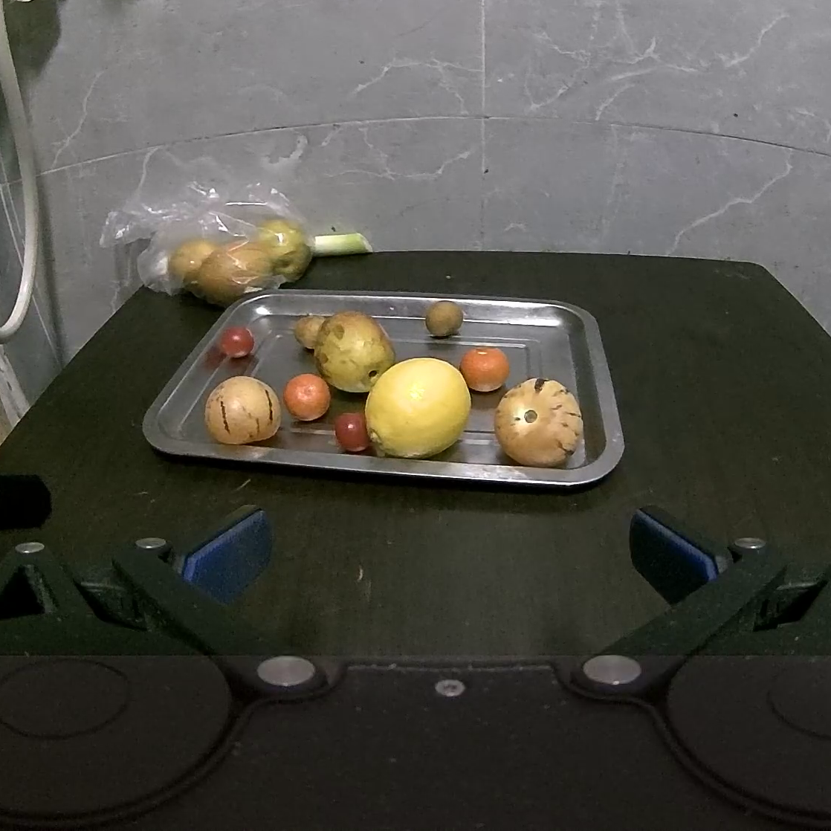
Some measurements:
Which would need the larger protective sleeve, the plastic bag at [222, 238] or the lemon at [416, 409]?
The plastic bag
If you wanted to hide one of these under the other, which would go on top, the lemon or the plastic bag at [222, 238]?
The plastic bag
